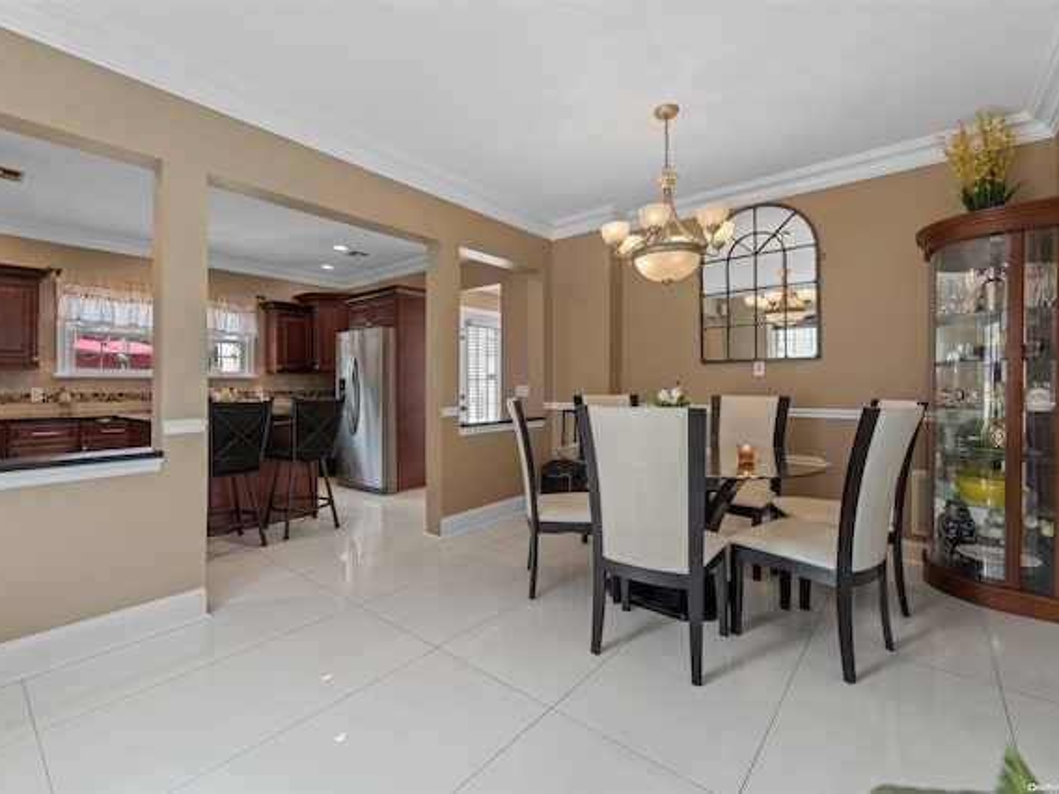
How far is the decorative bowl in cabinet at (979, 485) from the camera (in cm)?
262.9
